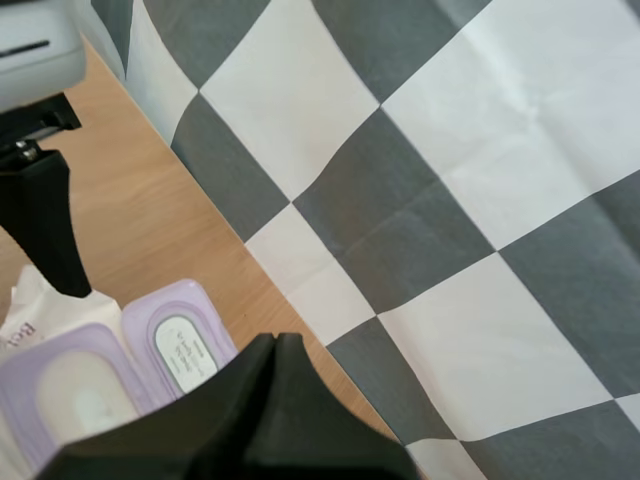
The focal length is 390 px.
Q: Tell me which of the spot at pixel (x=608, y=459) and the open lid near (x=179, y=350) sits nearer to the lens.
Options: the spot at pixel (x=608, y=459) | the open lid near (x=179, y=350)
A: the open lid near (x=179, y=350)
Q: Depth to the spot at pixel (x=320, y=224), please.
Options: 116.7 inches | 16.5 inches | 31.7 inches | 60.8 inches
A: 16.5 inches
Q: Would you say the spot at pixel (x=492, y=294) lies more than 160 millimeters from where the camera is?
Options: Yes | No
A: Yes
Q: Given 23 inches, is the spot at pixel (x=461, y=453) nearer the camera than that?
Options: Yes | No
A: Yes
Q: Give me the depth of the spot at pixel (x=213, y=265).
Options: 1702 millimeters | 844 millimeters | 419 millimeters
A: 419 millimeters
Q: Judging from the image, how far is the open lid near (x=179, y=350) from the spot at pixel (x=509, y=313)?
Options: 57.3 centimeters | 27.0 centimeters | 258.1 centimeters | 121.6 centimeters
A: 27.0 centimeters
